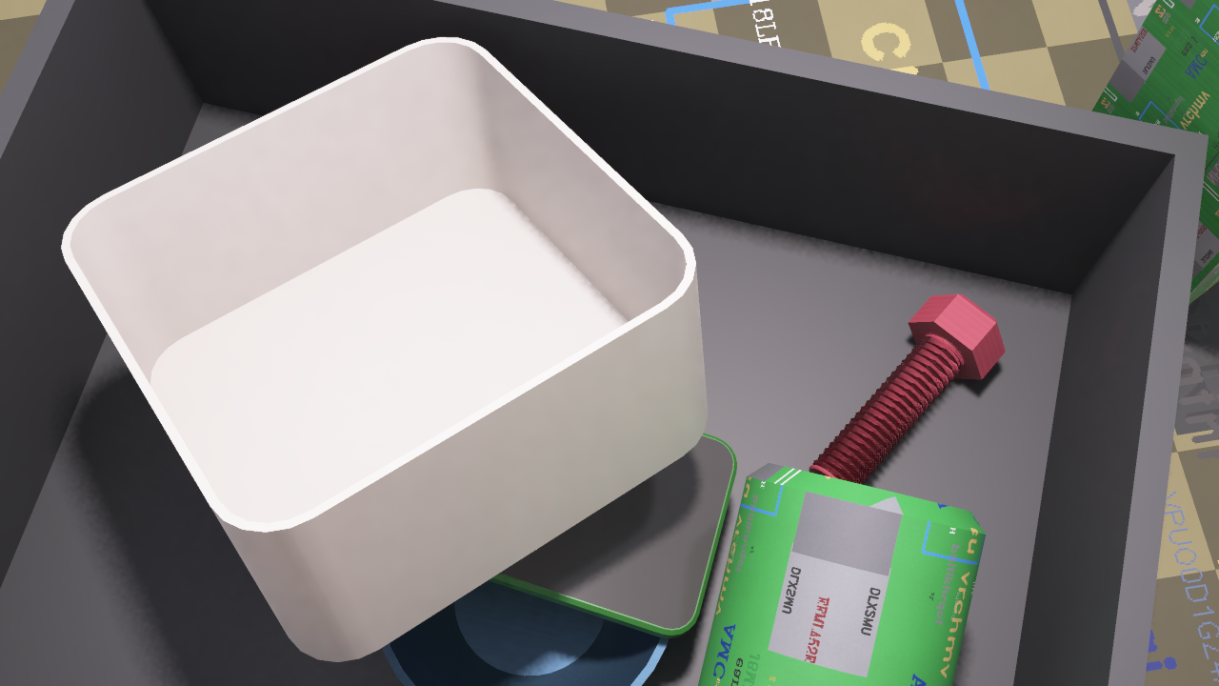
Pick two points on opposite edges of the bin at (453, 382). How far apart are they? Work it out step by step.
Real size ≈ 17.3 cm
Endpoints: (288, 104), (548, 540)
Apparent size = sqrt((548 - 288)^2 + (540 - 104)^2) = 508 px
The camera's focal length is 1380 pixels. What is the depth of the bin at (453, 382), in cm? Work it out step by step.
Depth = focal length * real size / apparent size = 1380 * 17.3 / 508 = 47.0 cm
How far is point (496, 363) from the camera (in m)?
0.478
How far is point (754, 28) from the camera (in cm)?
61.6
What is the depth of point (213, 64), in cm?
56.9
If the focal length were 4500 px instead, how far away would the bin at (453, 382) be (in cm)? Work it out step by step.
Depth = focal length * real size / apparent size = 4500 * 17.3 / 508 = 153.2 cm
